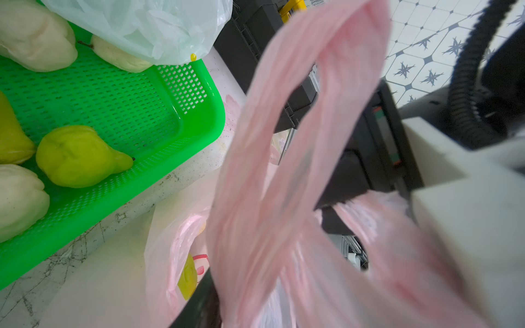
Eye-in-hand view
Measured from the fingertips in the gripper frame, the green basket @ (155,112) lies 19.0 centimetres left, 0.7 centimetres up and 27.9 centimetres forward.
